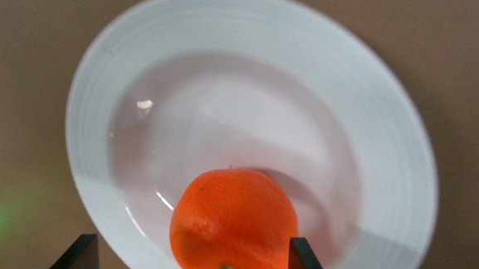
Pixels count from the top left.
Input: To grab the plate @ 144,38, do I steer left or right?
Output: Left.
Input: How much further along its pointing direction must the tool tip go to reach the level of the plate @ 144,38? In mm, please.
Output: Approximately 24 mm.
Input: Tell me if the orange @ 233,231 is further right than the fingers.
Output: Yes.
